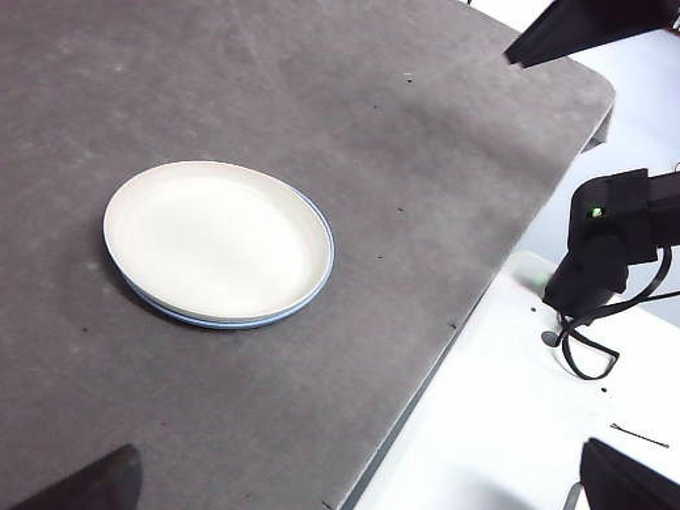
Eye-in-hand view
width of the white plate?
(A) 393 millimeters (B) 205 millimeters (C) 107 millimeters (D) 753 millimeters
B
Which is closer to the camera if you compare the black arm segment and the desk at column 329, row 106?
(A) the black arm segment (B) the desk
A
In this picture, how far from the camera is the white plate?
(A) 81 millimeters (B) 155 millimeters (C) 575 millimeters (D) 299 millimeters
C
